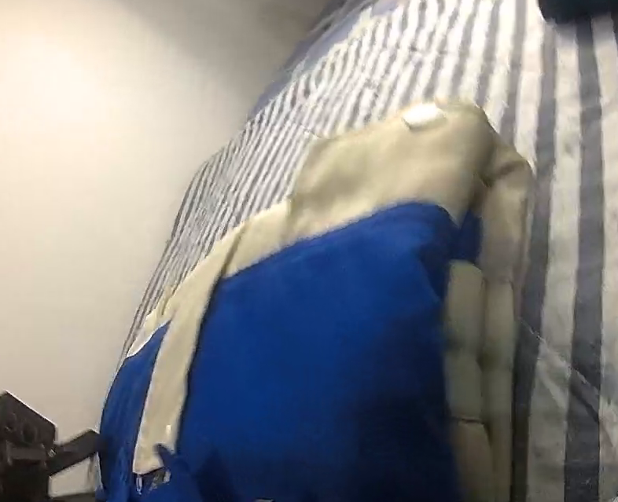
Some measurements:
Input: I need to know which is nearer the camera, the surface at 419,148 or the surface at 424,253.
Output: surface at 424,253
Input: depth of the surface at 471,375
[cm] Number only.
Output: 11.1
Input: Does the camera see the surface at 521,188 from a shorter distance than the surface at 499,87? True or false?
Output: true
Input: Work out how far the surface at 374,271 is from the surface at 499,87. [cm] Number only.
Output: 14.5
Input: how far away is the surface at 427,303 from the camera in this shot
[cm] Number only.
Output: 11.1
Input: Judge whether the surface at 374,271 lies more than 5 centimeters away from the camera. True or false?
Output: true
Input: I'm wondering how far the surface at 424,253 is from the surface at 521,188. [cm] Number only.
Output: 6.1
